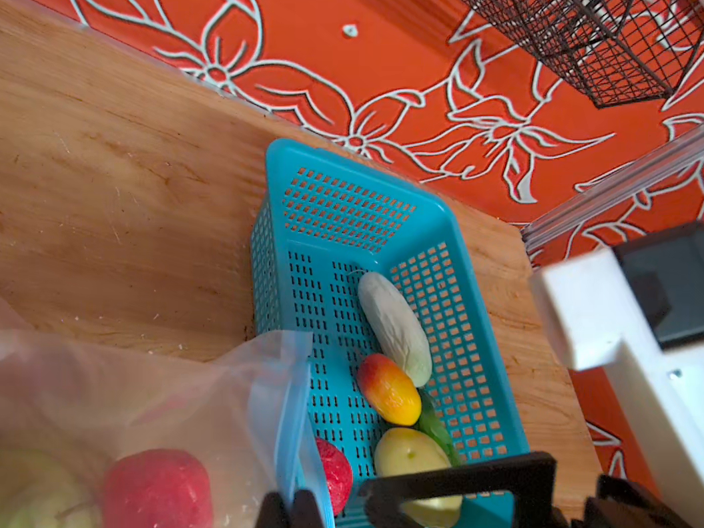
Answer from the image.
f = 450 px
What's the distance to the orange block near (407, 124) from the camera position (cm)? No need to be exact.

not in the image

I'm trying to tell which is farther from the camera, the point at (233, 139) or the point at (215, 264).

the point at (233, 139)

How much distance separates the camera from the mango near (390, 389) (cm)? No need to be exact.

about 46 cm

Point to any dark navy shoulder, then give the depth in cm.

not in this picture

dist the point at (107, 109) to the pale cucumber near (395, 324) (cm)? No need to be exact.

about 37 cm

